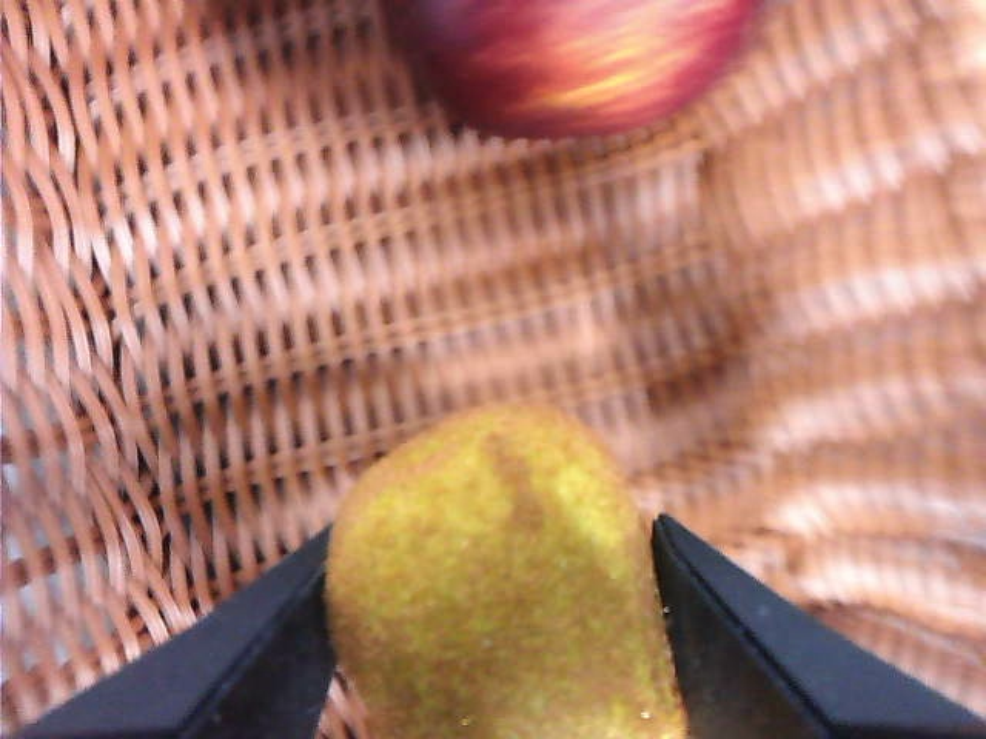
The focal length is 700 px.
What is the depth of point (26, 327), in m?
0.143
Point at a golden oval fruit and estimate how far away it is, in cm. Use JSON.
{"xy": [501, 585], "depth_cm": 9.9}
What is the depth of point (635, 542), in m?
0.106
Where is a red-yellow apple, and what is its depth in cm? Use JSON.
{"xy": [570, 63], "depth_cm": 11.2}
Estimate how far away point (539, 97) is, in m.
0.117
